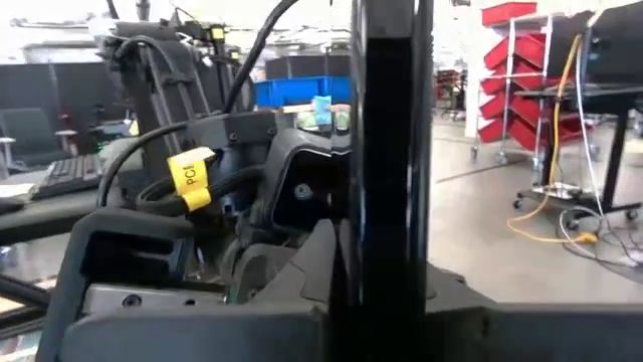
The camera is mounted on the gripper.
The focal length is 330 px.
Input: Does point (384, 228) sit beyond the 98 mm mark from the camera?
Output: Nope
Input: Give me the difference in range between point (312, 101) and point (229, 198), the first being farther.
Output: Point (312, 101) is farther by 2224 mm.
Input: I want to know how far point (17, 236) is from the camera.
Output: That's 656 mm.
